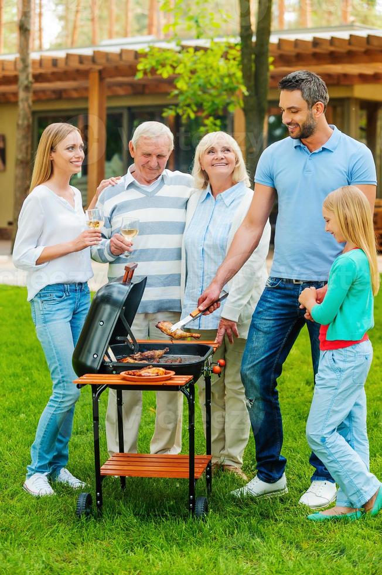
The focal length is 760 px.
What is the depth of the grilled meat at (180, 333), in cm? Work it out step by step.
Edges: (157, 323), (196, 339)
True size ≈ 20.5 cm
Size in the image = sqrt((196 - 157)^2 + (339 - 323)^2) = 42 px
Distance from the camera = focal length * true size / size in the image = 760 * 20.5 / 42 = 371.0 cm
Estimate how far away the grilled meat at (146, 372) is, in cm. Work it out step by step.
Edges: (120, 373), (167, 371)
True size ≈ 19.6 cm
Size in the image = sqrt((167 - 120)^2 + (373 - 371)^2) = 47 px
Distance from the camera = focal length * true size / size in the image = 760 * 19.6 / 47 = 316.9 cm
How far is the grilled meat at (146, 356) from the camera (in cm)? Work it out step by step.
Edges: (119, 360), (168, 351)
True size ≈ 23.0 cm
Size in the image = sqrt((168 - 119)^2 + (360 - 351)^2) = 50 px
Distance from the camera = focal length * true size / size in the image = 760 * 23.0 / 50 = 349.6 cm
